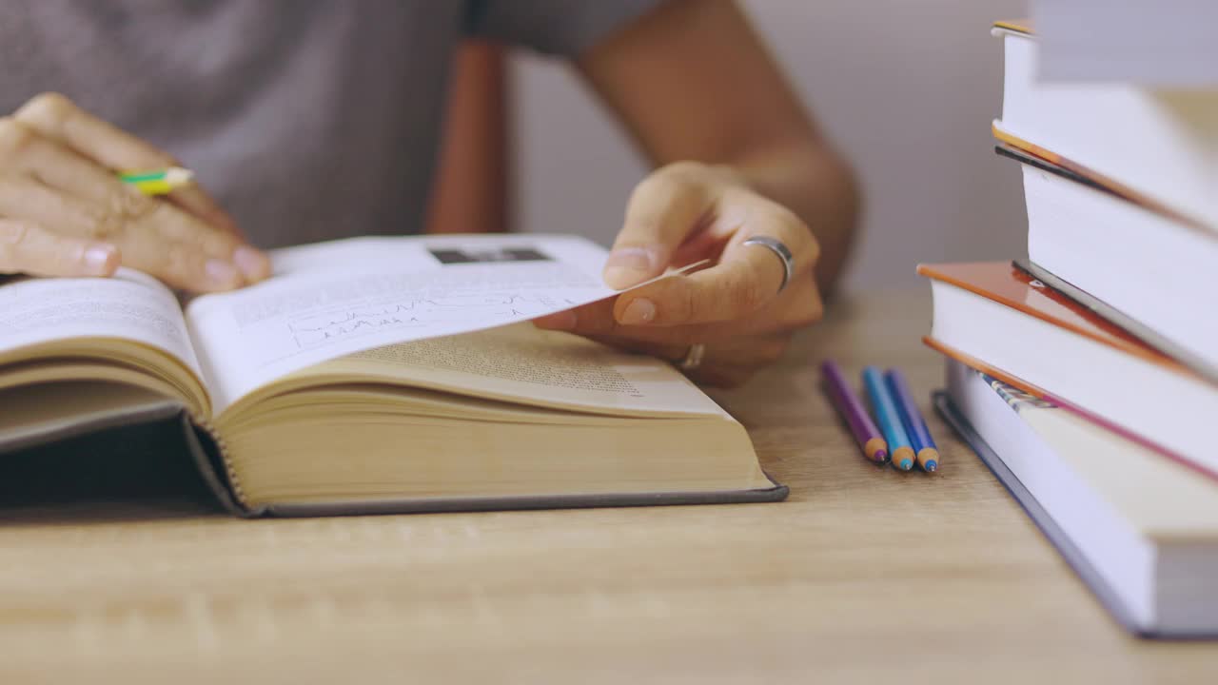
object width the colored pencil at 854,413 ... 0.8cm.
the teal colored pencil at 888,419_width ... 0.9cm.
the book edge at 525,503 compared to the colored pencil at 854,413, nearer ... The book edge.
